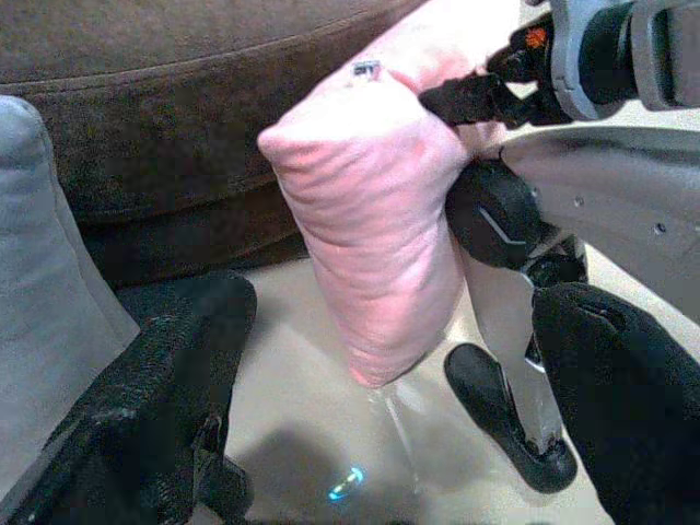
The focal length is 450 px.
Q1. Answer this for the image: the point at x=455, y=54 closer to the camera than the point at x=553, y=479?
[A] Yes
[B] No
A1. A

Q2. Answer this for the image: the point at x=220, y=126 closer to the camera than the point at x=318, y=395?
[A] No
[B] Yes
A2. B

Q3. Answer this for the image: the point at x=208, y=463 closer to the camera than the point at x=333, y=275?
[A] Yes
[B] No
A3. A

